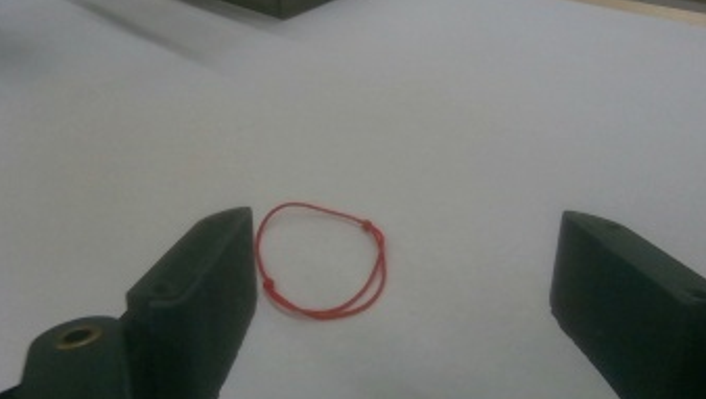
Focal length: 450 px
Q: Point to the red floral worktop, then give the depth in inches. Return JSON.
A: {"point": null, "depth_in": null}
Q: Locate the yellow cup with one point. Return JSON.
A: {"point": null}
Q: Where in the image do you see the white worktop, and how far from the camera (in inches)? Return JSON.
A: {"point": [571, 111], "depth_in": 10.4}
